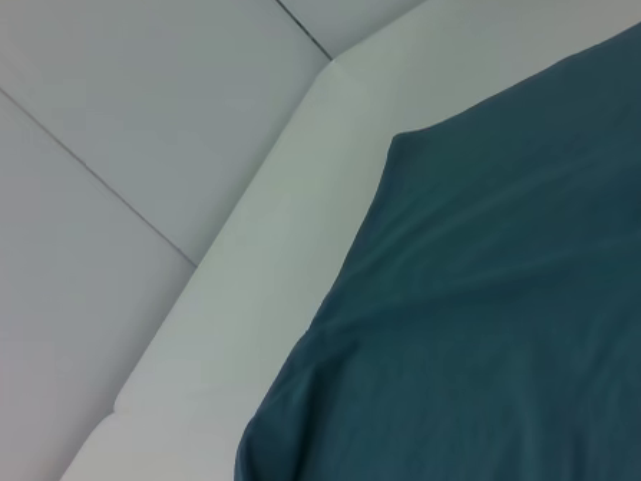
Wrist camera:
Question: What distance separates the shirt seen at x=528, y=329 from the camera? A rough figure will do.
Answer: 49cm

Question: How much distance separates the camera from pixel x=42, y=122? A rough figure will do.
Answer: 95cm

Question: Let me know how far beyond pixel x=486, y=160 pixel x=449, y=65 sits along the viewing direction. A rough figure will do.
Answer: 20cm

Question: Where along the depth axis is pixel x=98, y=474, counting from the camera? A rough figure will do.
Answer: 80cm

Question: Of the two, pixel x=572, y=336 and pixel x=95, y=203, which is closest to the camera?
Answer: pixel x=572, y=336

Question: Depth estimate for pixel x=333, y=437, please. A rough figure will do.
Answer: 55cm

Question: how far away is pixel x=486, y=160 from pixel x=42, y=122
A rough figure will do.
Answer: 52cm

